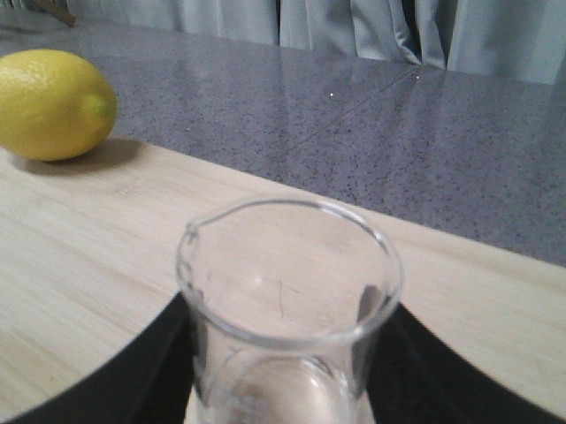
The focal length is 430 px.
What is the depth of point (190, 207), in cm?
22.5
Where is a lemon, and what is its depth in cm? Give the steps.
Location: (57, 102)
Edges: (58, 50), (58, 159)
Apparent size = 159 − 50 = 109 px
Real size ≈ 6.2 cm
Depth = focal length × real size / apparent size = 430 × 6.2 / 109 = 24.5 cm
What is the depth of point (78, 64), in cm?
24.8
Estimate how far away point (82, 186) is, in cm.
24.5
